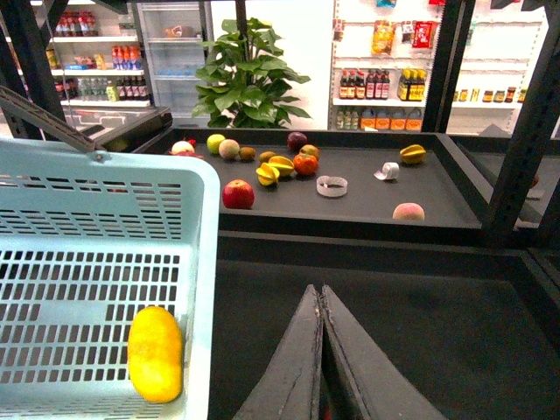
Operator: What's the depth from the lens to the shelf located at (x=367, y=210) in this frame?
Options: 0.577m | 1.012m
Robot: 1.012m
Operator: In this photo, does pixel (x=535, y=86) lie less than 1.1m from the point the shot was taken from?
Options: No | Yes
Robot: Yes
